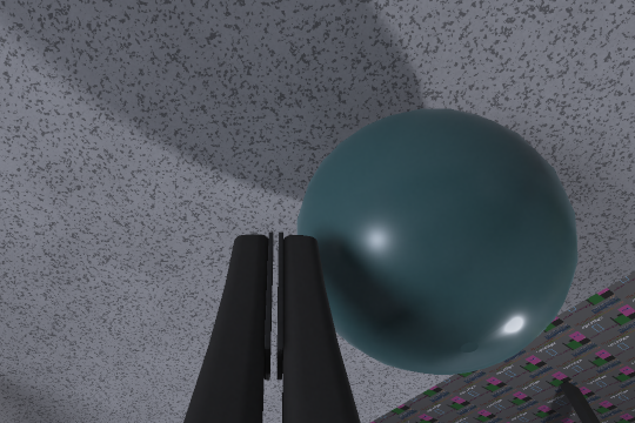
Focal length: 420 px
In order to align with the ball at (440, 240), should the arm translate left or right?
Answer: Right
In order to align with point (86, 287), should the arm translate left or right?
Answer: Left
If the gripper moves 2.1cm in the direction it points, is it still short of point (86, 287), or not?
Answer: Yes
